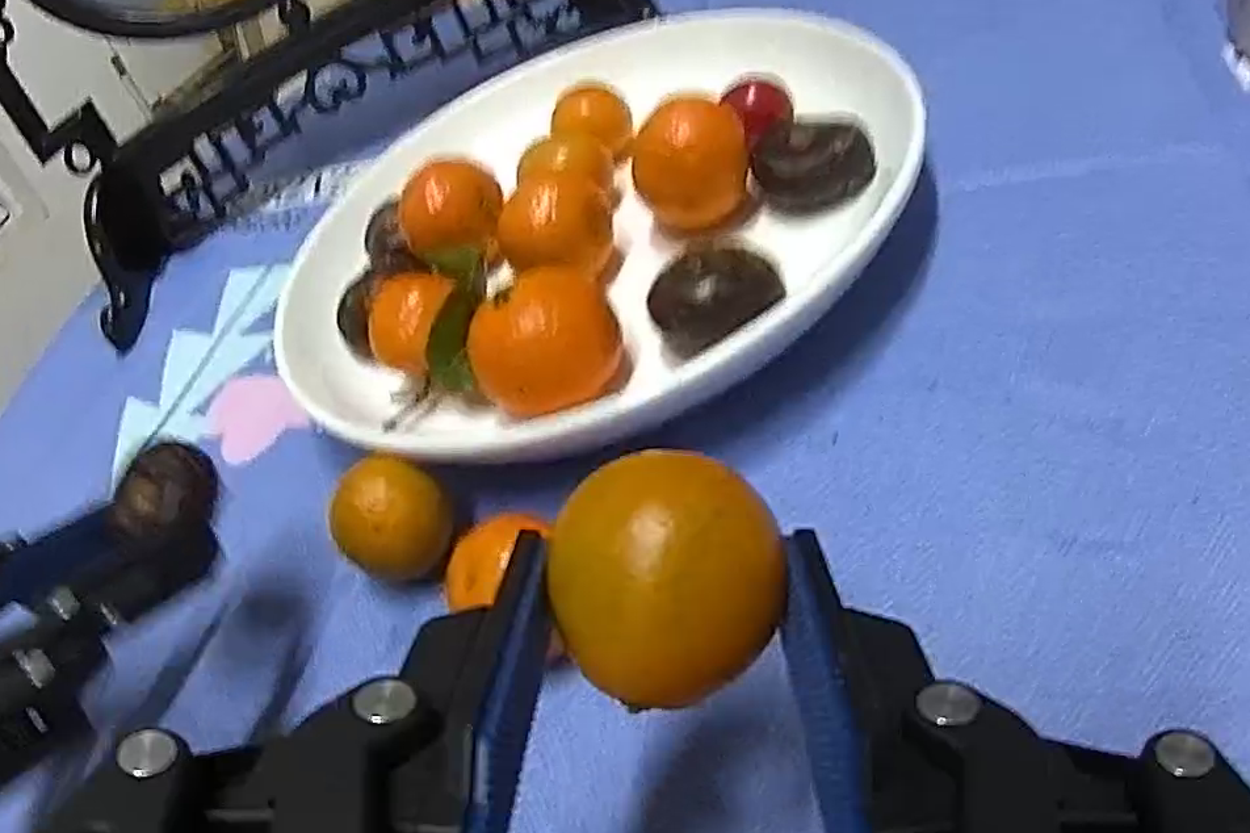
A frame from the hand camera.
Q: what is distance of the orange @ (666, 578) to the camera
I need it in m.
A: 0.105
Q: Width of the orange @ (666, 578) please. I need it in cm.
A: 3.4
